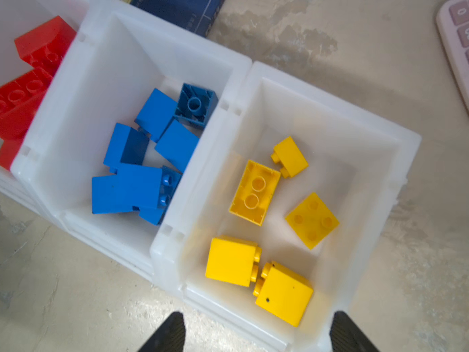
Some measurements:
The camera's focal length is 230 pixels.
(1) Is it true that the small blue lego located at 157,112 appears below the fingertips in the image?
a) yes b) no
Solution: b) no
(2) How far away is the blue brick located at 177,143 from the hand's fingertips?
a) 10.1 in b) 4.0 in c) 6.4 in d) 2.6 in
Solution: c) 6.4 in
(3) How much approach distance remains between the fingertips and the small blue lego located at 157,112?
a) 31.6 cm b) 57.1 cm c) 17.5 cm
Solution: c) 17.5 cm
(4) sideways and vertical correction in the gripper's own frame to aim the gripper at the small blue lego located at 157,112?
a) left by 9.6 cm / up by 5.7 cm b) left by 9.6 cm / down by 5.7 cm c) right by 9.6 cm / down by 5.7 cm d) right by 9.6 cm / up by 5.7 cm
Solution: a) left by 9.6 cm / up by 5.7 cm
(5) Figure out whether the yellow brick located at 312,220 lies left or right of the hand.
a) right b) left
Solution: a) right
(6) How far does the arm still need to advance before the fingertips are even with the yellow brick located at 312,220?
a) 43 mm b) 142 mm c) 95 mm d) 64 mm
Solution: c) 95 mm
